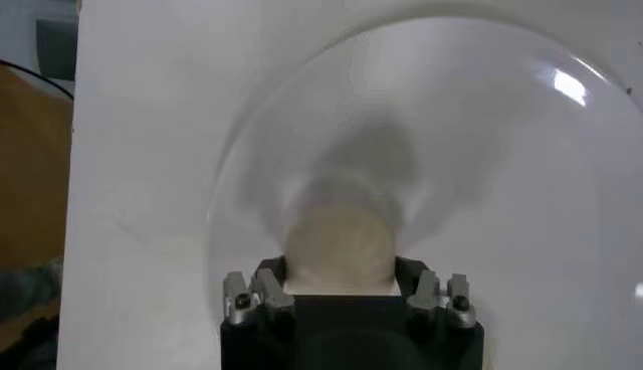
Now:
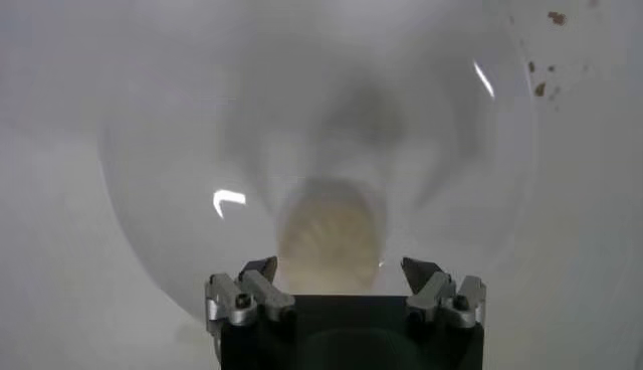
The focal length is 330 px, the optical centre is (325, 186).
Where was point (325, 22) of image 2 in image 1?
[434, 126]
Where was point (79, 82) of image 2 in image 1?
[185, 183]
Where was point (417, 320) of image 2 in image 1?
on the gripper
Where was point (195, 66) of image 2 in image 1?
[300, 171]
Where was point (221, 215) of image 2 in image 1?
hidden
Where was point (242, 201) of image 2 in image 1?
hidden
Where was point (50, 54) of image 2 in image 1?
[161, 156]
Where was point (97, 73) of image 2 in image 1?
[202, 174]
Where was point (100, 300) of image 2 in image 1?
out of view
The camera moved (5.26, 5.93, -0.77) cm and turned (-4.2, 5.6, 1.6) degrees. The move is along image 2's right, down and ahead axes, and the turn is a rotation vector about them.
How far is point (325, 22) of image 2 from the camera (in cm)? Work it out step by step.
In image 1: (434, 126)
Lens distortion: small
Corrected for the turn = (434, 126) rotated by (4.2, -5.6, -1.6) degrees = (399, 100)
Shift in y = 100 − 22 = 78 px
Pixels from centre = 100 − 186 = -86 px
Depth = (focal length × move down − pixels from centre × move ahead) / shift = (330 × 5.93 − (-86) × (-0.77)) / 78 = (1956.9 − 66.22) / 78 = 1890.68 / 78 = 24.2 cm
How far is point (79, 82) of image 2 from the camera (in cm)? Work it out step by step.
In image 1: (185, 183)
Lens distortion: small
Corrected for the turn = (185, 183) rotated by (4.2, -5.6, -1.6) degrees = (144, 163)
Shift in y = 163 − 82 = 81 px
Pixels from centre = 163 − 186 = -23 px
Depth = (focal length × move down − pixels from centre × move ahead) / shift = (330 × 5.93 − (-23) × (-0.77)) / 81 = (1956.9 − 17.71) / 81 = 1939.19 / 81 = 23.9 cm
